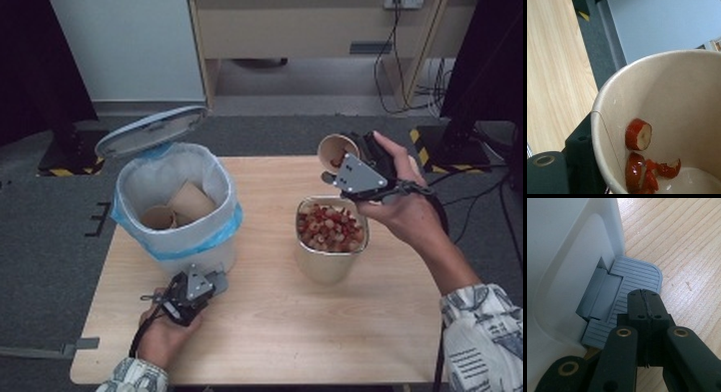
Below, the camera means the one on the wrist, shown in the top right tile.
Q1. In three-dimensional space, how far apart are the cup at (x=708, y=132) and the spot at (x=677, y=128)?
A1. 0.018 meters.

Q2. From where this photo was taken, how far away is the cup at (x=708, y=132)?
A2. 0.123 meters.

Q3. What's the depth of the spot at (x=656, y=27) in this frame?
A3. 1.589 meters.

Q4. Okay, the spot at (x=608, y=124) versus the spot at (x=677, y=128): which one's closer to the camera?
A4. The spot at (x=608, y=124).

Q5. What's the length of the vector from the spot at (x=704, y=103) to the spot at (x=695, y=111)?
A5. 0.008 meters.

